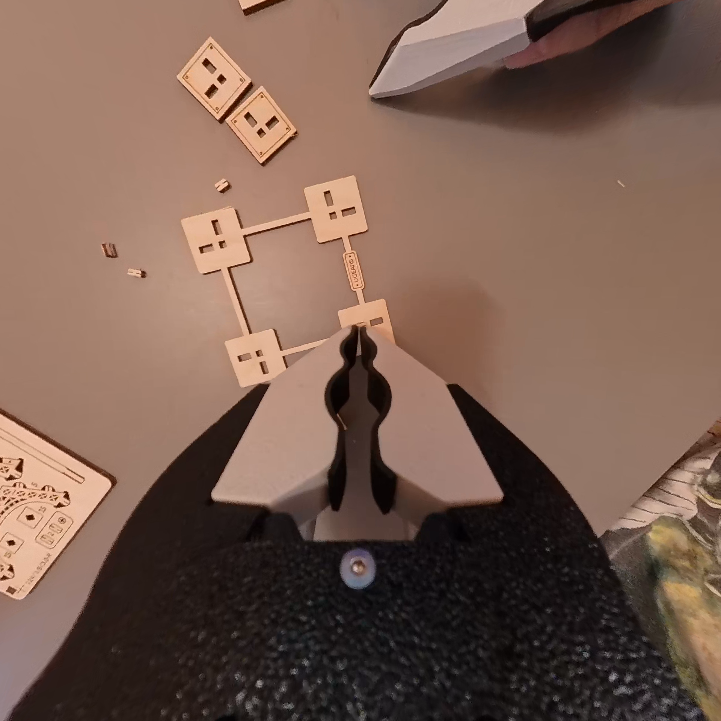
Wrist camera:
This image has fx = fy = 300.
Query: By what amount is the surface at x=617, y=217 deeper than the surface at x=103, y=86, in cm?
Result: 3 cm.
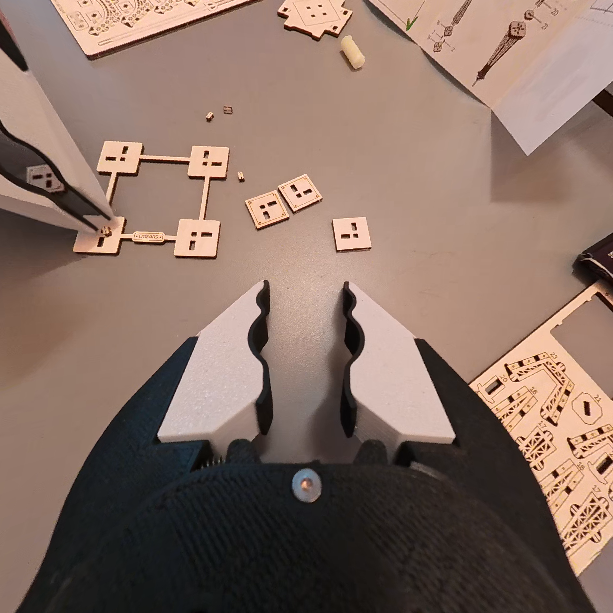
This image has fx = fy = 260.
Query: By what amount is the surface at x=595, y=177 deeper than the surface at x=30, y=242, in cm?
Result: 3 cm.
